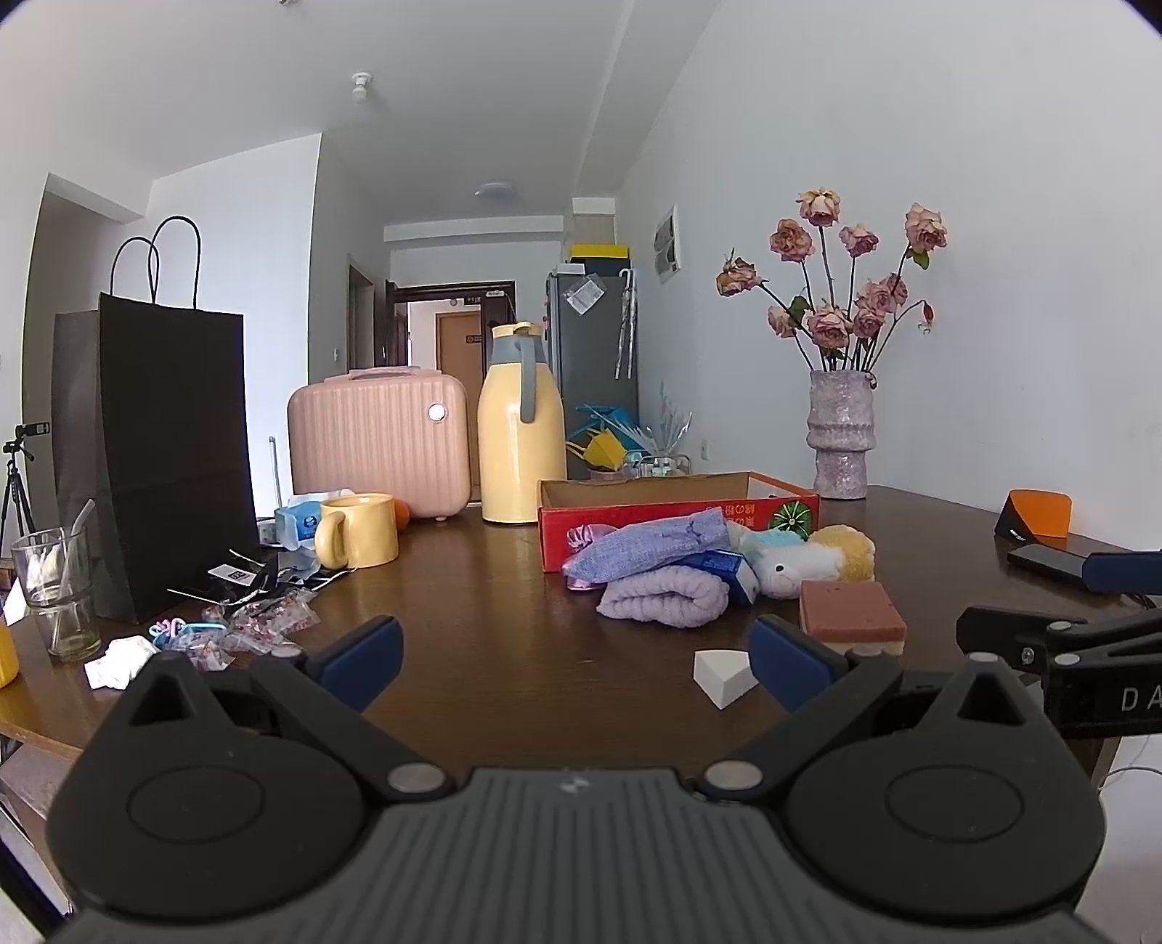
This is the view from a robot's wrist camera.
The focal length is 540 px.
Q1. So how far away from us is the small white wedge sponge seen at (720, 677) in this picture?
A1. 30.4 centimeters

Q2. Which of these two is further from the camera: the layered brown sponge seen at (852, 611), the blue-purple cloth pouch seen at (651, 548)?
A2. the blue-purple cloth pouch

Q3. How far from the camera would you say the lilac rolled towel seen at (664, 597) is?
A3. 43.0 centimeters

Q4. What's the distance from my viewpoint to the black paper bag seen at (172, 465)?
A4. 46.9 centimeters

